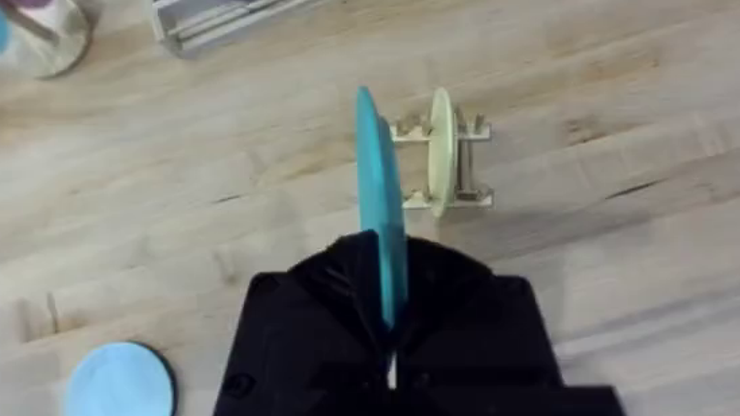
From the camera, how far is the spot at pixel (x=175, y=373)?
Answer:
0.505 m.
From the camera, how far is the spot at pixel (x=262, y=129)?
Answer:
0.532 m.
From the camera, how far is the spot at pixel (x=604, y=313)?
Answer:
0.456 m.
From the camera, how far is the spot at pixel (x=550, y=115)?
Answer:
0.490 m.
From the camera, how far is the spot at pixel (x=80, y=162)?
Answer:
0.556 m.
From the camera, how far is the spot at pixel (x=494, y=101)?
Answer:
0.500 m.
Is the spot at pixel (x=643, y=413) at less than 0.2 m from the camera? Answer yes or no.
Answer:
No.
